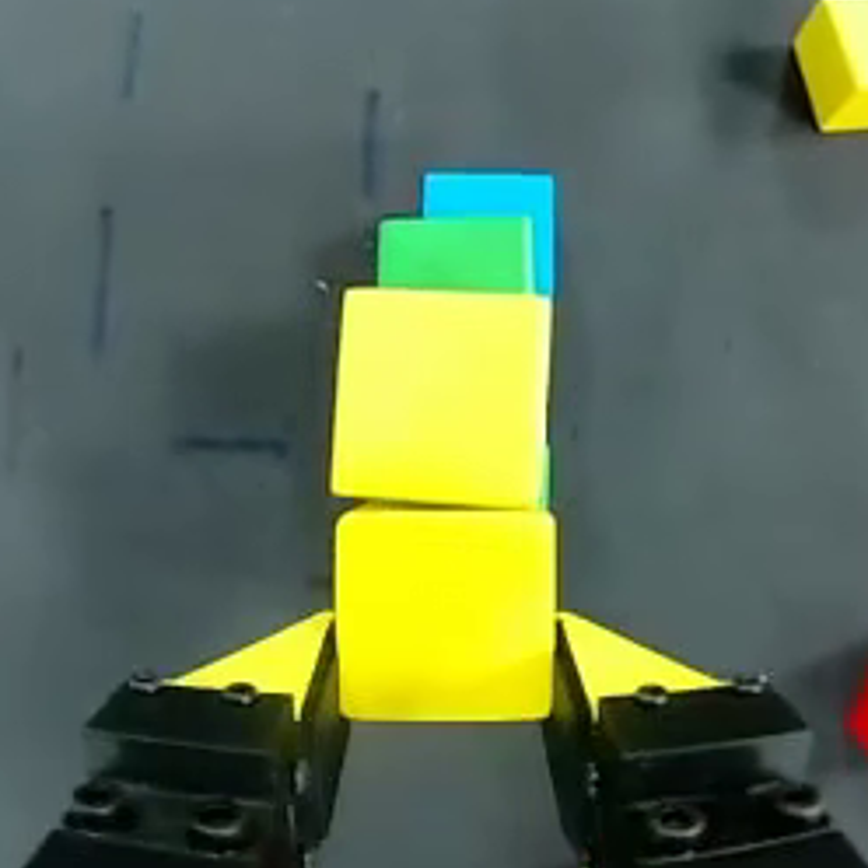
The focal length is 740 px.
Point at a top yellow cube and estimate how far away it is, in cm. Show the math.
Position in the image: (439, 397)
Endpoints: (436, 505), (444, 292)
Apparent size = √((444 - 436)² + (505 - 292)²) = 213 px
Real size ≈ 3.0 cm
Depth = focal length × real size / apparent size = 740 × 3.0 / 213 = 10.4 cm
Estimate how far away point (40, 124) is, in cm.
22.1
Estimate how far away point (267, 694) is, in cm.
8.7
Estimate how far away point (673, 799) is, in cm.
6.8
